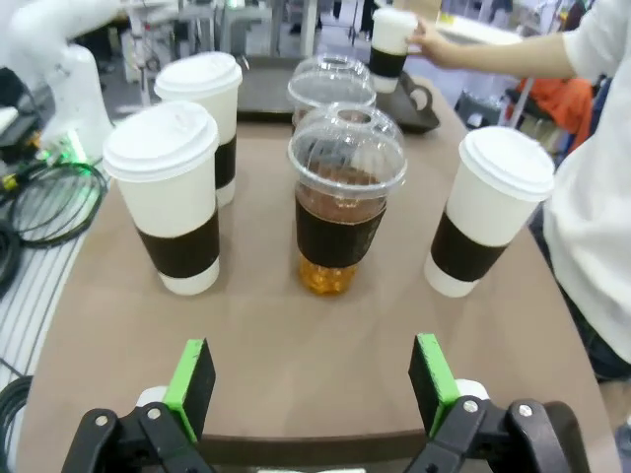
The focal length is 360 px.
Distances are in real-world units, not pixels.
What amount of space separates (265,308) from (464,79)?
3.983 m

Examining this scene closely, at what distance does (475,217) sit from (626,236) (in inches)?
10.02

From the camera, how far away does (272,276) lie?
36.0cm

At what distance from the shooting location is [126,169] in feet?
0.680

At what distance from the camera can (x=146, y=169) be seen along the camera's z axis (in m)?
0.207

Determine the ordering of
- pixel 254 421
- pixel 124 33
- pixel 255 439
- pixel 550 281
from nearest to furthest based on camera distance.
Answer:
pixel 255 439, pixel 254 421, pixel 550 281, pixel 124 33

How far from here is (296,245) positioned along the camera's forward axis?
391mm

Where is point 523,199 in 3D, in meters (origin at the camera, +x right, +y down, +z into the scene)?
(0.159, -0.036, 0.243)

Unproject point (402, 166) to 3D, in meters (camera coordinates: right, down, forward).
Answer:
(0.062, -0.057, 0.247)

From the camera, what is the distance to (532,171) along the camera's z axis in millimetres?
245

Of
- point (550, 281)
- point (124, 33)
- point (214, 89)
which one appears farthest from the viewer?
point (124, 33)

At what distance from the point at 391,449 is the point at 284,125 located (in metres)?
0.495

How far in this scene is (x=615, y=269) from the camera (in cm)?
34.1

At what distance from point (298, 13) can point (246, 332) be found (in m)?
3.416

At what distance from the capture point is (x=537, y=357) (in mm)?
316

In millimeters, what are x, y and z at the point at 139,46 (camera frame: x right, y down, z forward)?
(-1281, -1439, 2082)

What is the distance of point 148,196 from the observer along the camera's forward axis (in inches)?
8.83

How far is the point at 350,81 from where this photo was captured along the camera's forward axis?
12.48 inches

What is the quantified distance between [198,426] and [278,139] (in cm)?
48.8

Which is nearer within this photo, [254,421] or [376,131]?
[376,131]

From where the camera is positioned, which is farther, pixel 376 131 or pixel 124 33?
pixel 124 33

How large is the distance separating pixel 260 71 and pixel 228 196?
43.2cm
